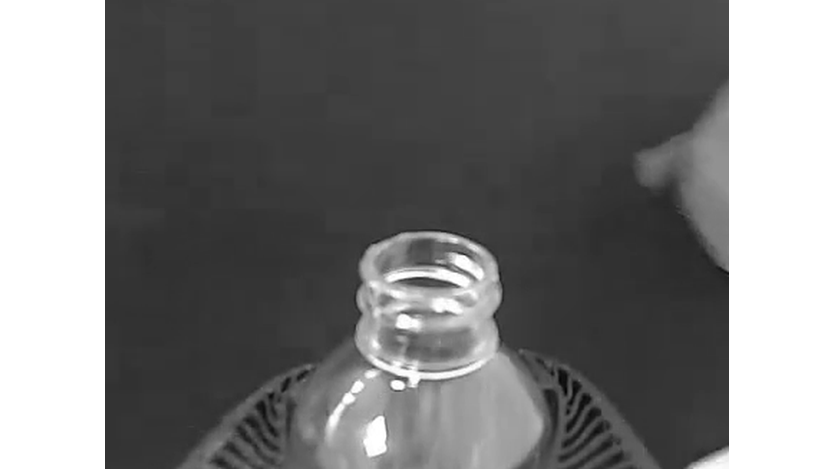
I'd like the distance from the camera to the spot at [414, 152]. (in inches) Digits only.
13.0
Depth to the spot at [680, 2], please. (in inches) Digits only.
14.8
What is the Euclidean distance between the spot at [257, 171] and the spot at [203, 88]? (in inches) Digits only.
2.0
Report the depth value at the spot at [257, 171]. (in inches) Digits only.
12.6
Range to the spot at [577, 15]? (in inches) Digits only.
14.4
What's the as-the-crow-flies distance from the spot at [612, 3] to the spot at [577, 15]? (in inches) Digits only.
0.9
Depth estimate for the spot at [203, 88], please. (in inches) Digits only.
13.1
